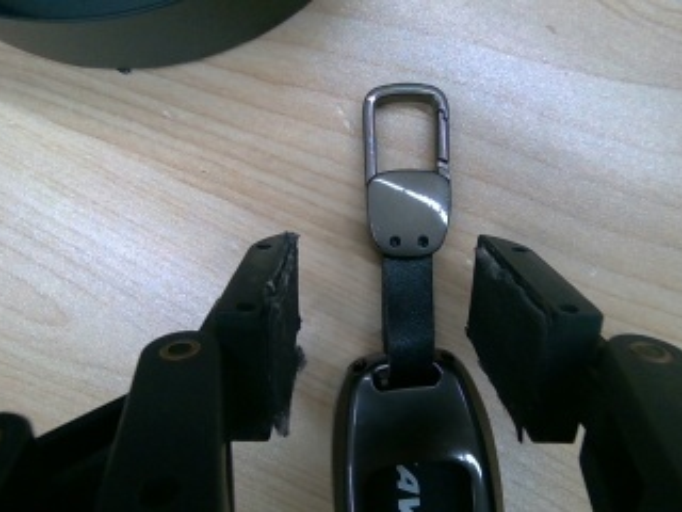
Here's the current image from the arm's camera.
(1) From this vantage point, how far off is the metal clip at column 408, row 129? In inches, please.
Solution: 4.7
(2) When you look at this photo, can you tell me which of the two, the tabletop at column 642, row 129 or the dark key fob at column 416, row 449, is positioned farther away from the camera that took it?
Solution: tabletop
(3) Determine the distance from the point at column 267, row 131 to the dark key fob at column 416, row 449. In inches, please.
Solution: 3.3
(4) Tell me the distance from the camera to the point at column 269, row 478. In inches, please.
Solution: 5.0
(5) How far is the metal clip at column 408, row 129 away from the tabletop at column 642, row 129? In inches, please.
Solution: 2.4
(6) Find the real distance, not the image one, between the point at column 295, row 148 and the point at column 195, row 105. In inches, please.
Solution: 1.1
(7) Quick check: how far is the point at column 116, row 107 from the point at column 574, row 86? In inches, please.
Solution: 4.6
(8) Could you tell me how far apart the point at column 616, row 308 and the point at column 269, row 478 really are? In inches, please.
Solution: 4.1
